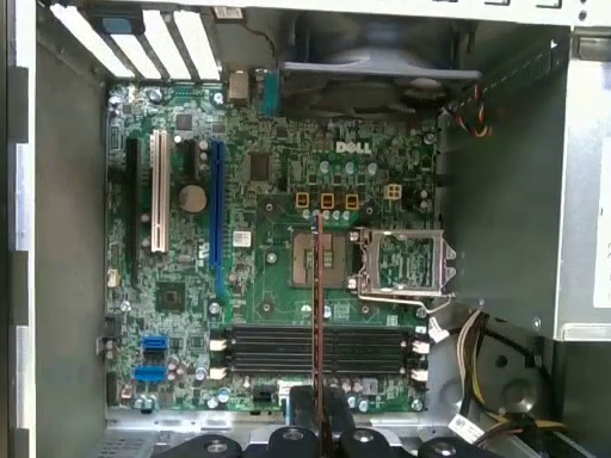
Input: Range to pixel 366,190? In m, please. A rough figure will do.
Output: 0.36 m
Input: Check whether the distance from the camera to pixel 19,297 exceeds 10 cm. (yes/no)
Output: yes
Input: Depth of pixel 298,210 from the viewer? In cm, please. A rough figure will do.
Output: 35 cm
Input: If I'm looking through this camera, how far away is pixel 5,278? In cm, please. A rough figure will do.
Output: 19 cm
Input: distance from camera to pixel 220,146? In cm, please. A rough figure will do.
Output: 34 cm
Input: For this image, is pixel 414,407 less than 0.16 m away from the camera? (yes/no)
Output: no
